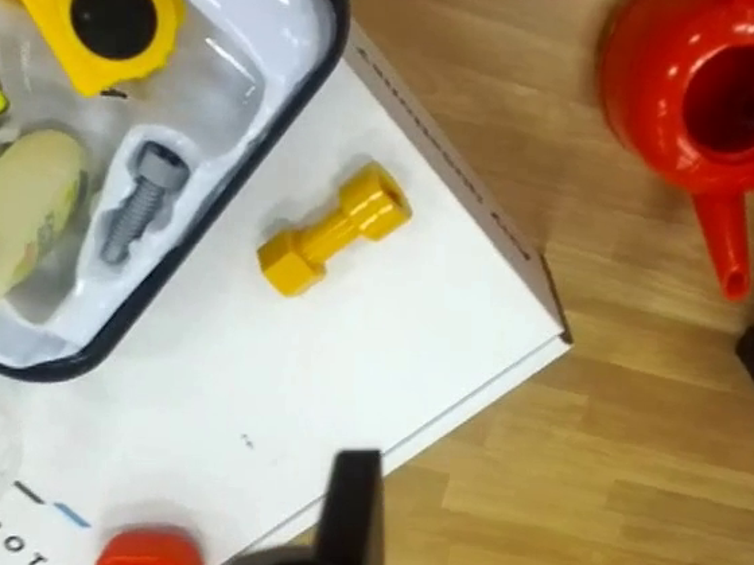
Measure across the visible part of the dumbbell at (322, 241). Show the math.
Physical size ≈ 7.1 cm
Endpoints: (269, 281), (396, 186)
Size in pixels = √((396 − 269)² + (281 − 186)²) = 159 px
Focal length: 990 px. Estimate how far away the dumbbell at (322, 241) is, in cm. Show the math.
Distance = focal length × physical size ÷ size in pixels = 990 × 7.1 ÷ 159 = 44.2 cm
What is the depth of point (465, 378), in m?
0.49
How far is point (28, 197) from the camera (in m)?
0.37
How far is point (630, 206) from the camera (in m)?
0.57
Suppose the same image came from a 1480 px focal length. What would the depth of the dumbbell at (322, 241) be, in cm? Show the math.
Distance = focal length × physical size ÷ size in pixels = 1480 × 7.1 ÷ 159 = 66.1 cm
